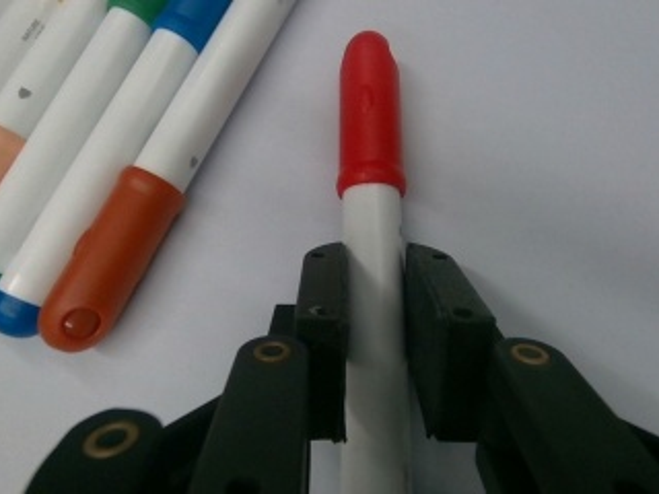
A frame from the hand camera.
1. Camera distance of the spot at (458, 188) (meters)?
0.121 m.
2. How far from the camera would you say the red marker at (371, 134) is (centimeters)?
9.5 cm from the camera.
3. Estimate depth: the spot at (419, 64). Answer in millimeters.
It's roughly 132 mm from the lens.
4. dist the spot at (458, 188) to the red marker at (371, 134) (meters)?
About 0.038 m.
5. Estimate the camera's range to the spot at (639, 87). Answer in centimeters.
I'd say 12.5 cm.
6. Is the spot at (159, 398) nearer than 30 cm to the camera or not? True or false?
true
